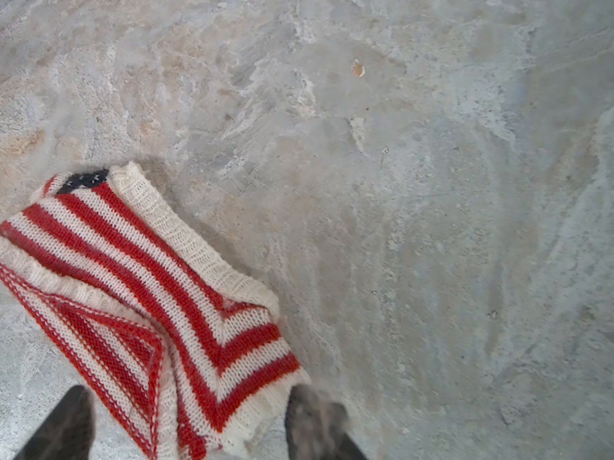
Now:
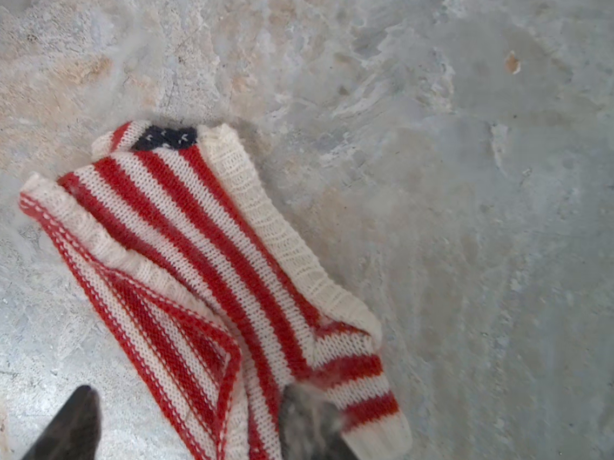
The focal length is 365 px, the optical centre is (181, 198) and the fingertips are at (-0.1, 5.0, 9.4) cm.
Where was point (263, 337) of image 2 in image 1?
[180, 327]
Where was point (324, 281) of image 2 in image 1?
[228, 272]
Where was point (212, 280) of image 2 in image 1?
[137, 289]
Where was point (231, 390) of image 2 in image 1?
[158, 378]
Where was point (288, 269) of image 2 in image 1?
[196, 267]
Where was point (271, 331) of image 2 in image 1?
[186, 321]
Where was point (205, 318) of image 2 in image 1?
[132, 321]
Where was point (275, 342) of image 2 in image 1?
[190, 330]
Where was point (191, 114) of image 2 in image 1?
[111, 159]
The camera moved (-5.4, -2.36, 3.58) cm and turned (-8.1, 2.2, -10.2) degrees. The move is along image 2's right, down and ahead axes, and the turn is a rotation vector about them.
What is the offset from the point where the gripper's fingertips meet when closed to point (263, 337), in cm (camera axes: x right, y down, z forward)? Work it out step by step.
In image 1: (180, 327)
Lens distortion: small
Corrected for the turn = (180, 327) rotated by (8.1, -2.2, 10.2) degrees = (149, 268)
Disparity in x = 149 - 263 = -114 px
Pixels from centre = 149 - 181 = -32 px
Depth = (focal length * move right - pixels from centre * move ahead) / disparity = (365 * (-5.4) - (-32) * 3.58) / (-114) = (-1971 - (-114.56)) / (-114) = -1856.44 / (-114) = 16.3 cm
Right of the camera ≈ 3.6 cm
Down from the camera ≈ 5.8 cm
From the fingertips = (right, down, depth) - fingertips = (3.6, 5.8, 16.3) - (-0.1, 5.0, 9.4) = (3.7, 0.8, 6.9) cm
Between the fingers? no
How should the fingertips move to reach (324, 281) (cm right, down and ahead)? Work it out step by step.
In image 1: (228, 272)
Lens distortion: small
Corrected for the turn = (228, 272) rotated by (8.1, -2.2, 10.2) degrees = (204, 225)
Disparity in x = 204 - 324 = -120 px
Pixels from centre = 204 - 181 = 23 px
Depth = (focal length * move right - pixels from centre * move ahead) / disparity = (365 * (-5.4) - 23 * 3.58) / (-120) = (-1971 - 82.34) / (-120) = -2053.34 / (-120) = 17.1 cm
Right of the camera ≈ 6.7 cm
Down from the camera ≈ 3.6 cm
From the fingertips = (right, down, depth) - fingertips = (6.7, 3.6, 17.1) - (-0.1, 5.0, 9.4) = (6.8, -1.4, 7.7) cm
Between the fingers? no
